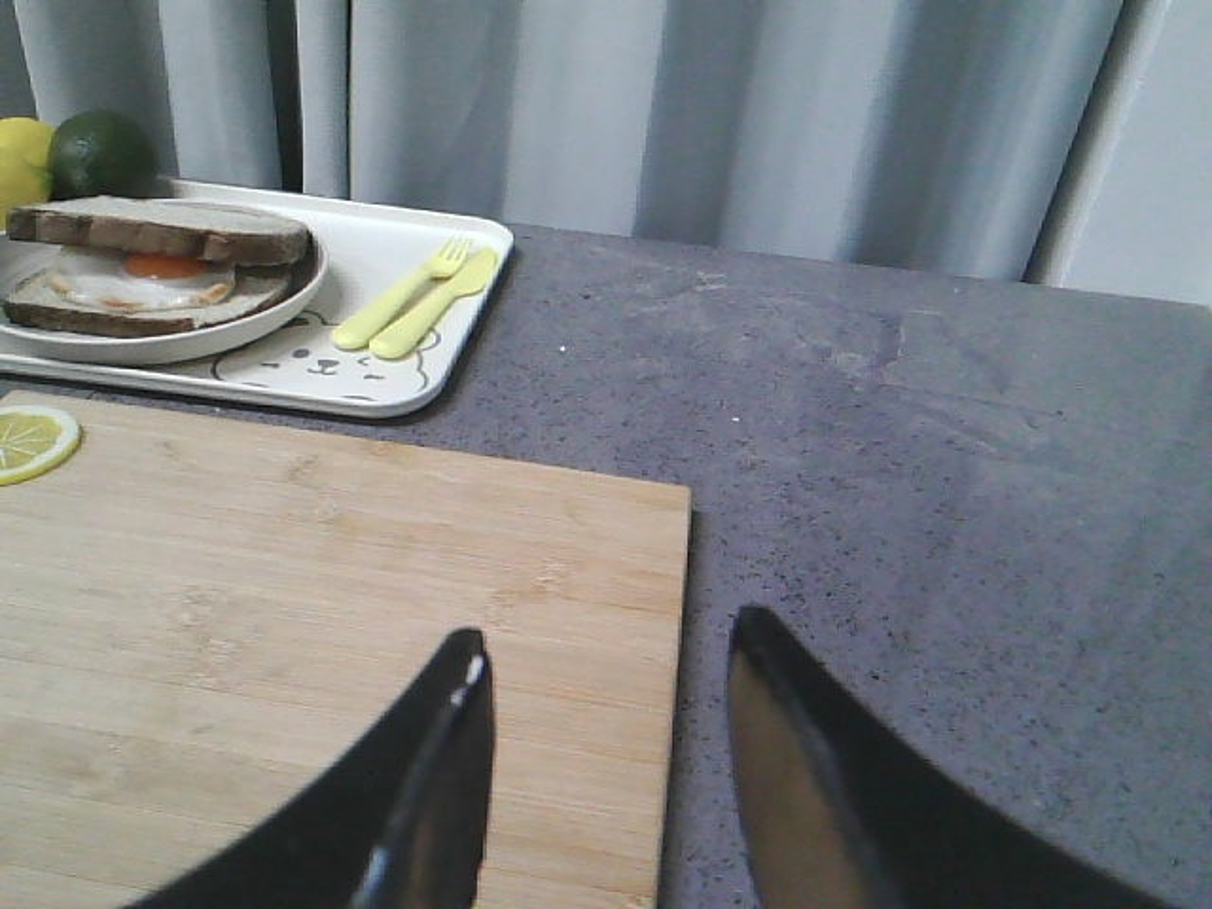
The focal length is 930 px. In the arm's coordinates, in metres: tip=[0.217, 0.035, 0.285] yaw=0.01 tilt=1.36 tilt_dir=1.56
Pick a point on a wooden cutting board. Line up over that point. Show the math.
Wooden cutting board: at (324, 606)
Going straight down, the gripper lands: below the picture
Offset right in the picture ≈ -0.099 m
Offset up in the picture ≈ 0.177 m
Picture right, in the arm's axes = (cos(yaw), sin(yaw)) = (cos(0.01), sin(0.01)) = (1.000, 0.010)
Picture up, in the arm's axes = (-sin(yaw), cos(yaw)) = (-0.010, 1.000)
Move = offset right · picture right + offset up · picture up = -0.099 · (1.000, 0.010) + 0.177 · (-0.010, 1.000) = (-0.101, 0.176) m
Goal = tip + move = (0.217, 0.035) + (-0.101, 0.176) = (0.116, 0.211) m
Distance to move = √((-0.101)² + 0.176²) = 0.203 m
Lined up already (within 0.02 m)? 0.203 ≥ 0.02, so no
